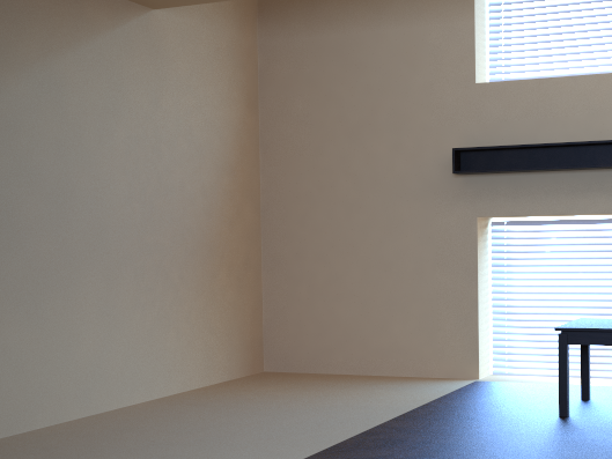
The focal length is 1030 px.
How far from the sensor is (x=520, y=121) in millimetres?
8556

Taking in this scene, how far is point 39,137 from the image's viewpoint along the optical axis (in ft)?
22.7

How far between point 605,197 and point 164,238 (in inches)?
140

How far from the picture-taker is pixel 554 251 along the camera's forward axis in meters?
8.76

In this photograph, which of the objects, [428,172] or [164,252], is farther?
[428,172]

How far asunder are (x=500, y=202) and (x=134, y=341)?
3.23m

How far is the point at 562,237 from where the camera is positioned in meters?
8.73

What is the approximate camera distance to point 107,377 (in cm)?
749

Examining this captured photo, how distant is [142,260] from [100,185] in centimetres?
74

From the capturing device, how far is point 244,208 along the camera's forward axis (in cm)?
936

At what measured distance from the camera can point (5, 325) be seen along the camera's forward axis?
6583 millimetres

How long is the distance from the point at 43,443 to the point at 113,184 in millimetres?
2112

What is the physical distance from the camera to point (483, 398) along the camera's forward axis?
7.63 m

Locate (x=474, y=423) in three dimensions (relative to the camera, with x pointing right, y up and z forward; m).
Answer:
(1.10, -1.26, 6.56)

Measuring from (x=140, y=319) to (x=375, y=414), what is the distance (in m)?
2.02

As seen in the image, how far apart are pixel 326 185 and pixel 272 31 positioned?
1.53 m

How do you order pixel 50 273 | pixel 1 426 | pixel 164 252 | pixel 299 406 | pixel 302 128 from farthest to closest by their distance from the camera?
pixel 302 128 > pixel 164 252 > pixel 299 406 > pixel 50 273 > pixel 1 426

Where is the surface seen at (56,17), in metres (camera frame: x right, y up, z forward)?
(-1.67, 1.42, 7.12)

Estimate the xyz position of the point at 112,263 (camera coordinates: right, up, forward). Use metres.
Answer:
(-1.40, -0.25, 7.59)

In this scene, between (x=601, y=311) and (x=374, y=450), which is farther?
(x=601, y=311)

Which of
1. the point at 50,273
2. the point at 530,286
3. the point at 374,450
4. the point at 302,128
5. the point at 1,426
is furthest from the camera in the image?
the point at 302,128

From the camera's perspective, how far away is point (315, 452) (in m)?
5.78

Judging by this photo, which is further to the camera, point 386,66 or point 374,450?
point 386,66
